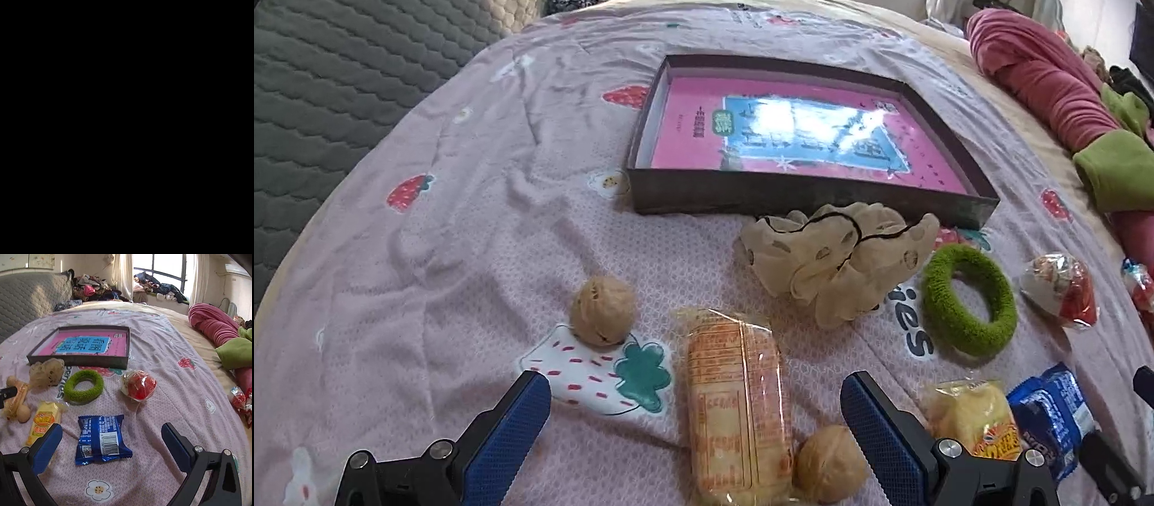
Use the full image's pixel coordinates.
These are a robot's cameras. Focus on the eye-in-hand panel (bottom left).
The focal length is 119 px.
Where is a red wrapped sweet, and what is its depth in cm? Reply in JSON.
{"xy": [139, 386], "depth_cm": 17.6}
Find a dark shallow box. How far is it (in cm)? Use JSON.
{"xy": [78, 360], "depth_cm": 28.2}
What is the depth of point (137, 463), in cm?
13.6
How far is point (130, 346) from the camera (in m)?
0.363
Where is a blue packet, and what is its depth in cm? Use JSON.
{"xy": [102, 439], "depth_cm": 13.5}
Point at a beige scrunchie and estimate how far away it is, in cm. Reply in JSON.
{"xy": [47, 372], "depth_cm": 20.5}
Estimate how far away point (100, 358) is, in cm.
27.4
